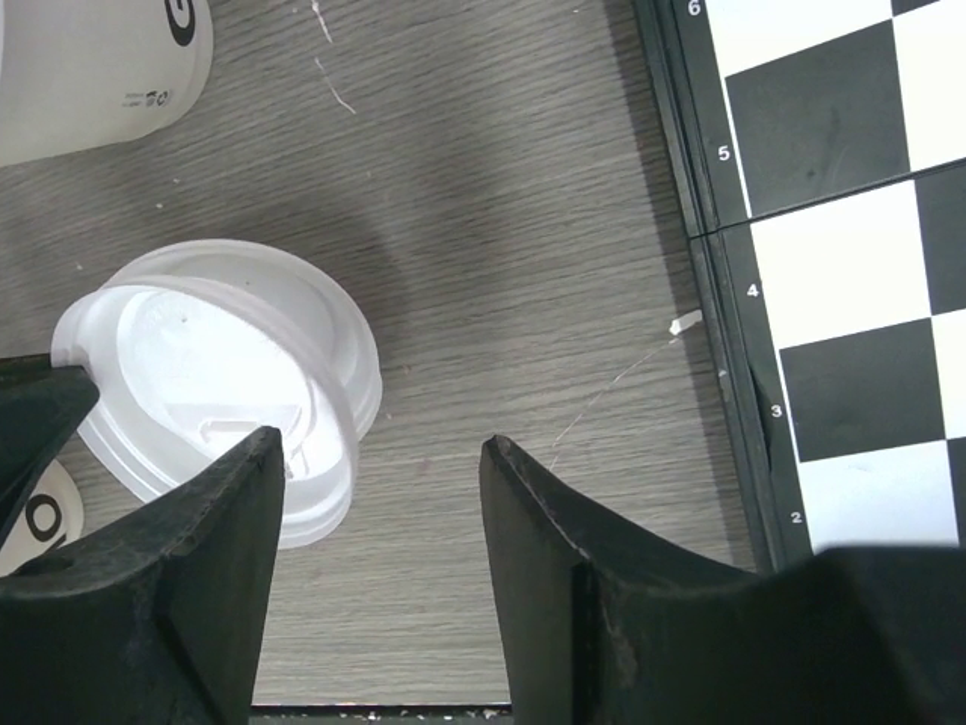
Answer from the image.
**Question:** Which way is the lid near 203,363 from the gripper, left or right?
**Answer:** left

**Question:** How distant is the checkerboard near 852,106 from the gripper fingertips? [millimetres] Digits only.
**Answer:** 139

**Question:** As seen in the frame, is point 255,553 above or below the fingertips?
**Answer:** below

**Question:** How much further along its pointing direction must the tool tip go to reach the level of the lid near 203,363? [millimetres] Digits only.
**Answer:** 36

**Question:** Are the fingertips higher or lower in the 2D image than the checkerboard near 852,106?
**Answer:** lower

